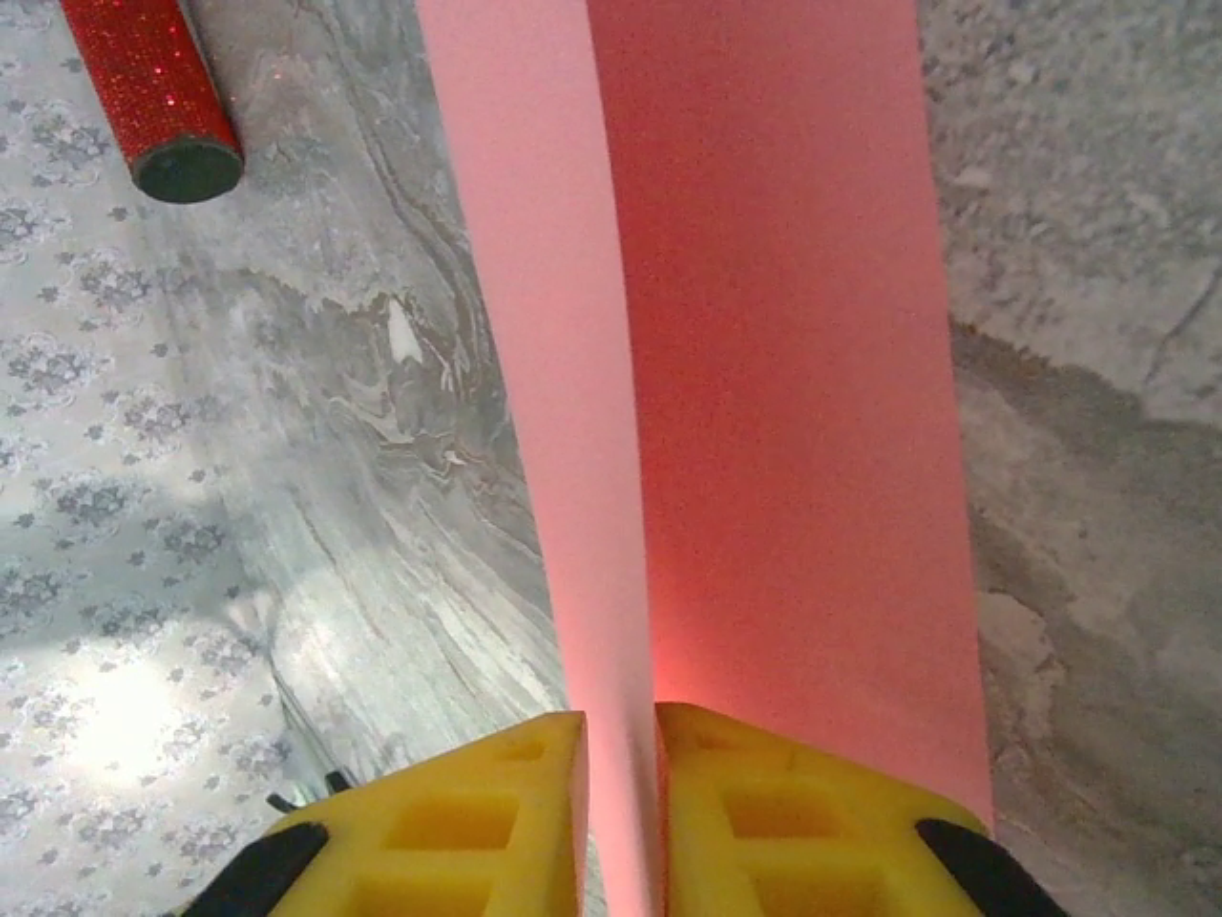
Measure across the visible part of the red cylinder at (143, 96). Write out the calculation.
True span: about 3.9 cm
Endpoints: (105, 113), (206, 69)
Span in pixels = sqrt((206 - 105)^2 + (113 - 69)^2) = 110 px
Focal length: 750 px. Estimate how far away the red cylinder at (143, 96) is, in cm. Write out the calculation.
Depth = focal length * true span / span in pixels = 750 * 3.9 / 110 = 26.6 cm
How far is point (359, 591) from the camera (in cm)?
32.7
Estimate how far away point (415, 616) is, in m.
0.268
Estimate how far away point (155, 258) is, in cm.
59.3
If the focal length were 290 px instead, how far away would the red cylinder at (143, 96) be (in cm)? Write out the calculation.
Depth = focal length * true span / span in pixels = 290 * 3.9 / 110 = 10.3 cm
